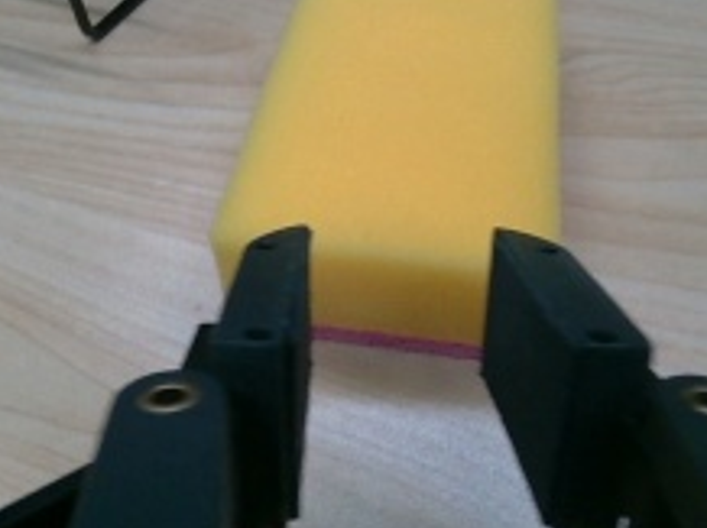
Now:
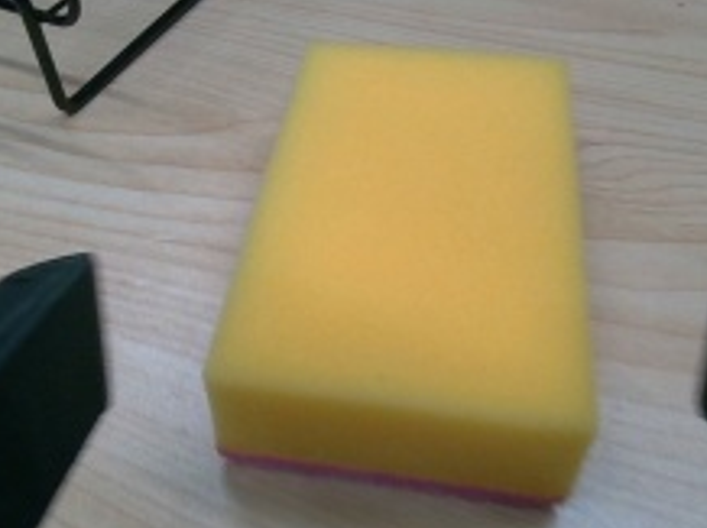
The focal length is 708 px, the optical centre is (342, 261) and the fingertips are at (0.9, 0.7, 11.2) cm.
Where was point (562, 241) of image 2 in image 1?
[538, 121]
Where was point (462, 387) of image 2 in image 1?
[438, 241]
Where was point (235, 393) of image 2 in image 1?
[233, 253]
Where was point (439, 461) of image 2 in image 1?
[422, 316]
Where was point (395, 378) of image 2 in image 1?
[377, 235]
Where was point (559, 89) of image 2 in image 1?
out of view
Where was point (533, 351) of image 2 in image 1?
[505, 212]
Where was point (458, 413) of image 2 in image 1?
[434, 263]
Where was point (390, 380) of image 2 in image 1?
[373, 237]
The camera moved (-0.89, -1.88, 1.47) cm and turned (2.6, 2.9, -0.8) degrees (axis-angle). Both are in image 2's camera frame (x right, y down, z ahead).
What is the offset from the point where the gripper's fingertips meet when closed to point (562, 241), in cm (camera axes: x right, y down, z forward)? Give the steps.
Match in image 1: (538, 121)
Lens distortion: small
Corrected for the turn = (538, 121) rotated by (-2.6, -2.9, 0.8) degrees = (500, 158)
Disparity in y = 158 - 241 = -83 px
Pixels from centre = 158 - 261 = -103 px
Depth = (focal length * move down - pixels from centre * move ahead) / disparity = (708 * (-1.88) - (-103) * 1.47) / (-83) = (-1331.04 - (-151.41)) / (-83) = -1179.63 / (-83) = 14.2 cm
Right of the camera = (x - centre x) * depth / focal length = (562 - 342) * 14.2 / 708 = 4.4 cm
Down from the camera = (y - centre y) * depth / focal length = (241 - 261) * 14.2 / 708 = -0.4 cm
From the fingertips = (right, down, depth) - fingertips = (4.4, -0.4, 14.2) - (0.9, 0.7, 11.2) = (3.5, -1.1, 3.0) cm
Between the fingers? no
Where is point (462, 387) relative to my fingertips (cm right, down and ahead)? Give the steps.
Match in image 1: (438, 241)
Lens distortion: small
Corrected for the turn = (438, 241) rotated by (-2.6, -2.9, 0.8) degrees = (402, 274)
Disparity in y = 274 - 387 = -113 px
Pixels from centre = 274 - 261 = 13 px
Depth = (focal length * move down - pixels from centre * move ahead) / disparity = (708 * (-1.88) - 13 * 1.47) / (-113) = (-1331.04 - 19.11) / (-113) = -1350.15 / (-113) = 11.9 cm
Right of the camera = (x - centre x) * depth / focal length = (462 - 342) * 11.9 / 708 = 2.0 cm
Down from the camera = (y - centre y) * depth / focal length = (387 - 261) * 11.9 / 708 = 2.1 cm
From the fingertips = (right, down, depth) - fingertips = (2.0, 2.1, 11.9) - (0.9, 0.7, 11.2) = (1.1, 1.4, 0.7) cm
Between the fingers? maybe
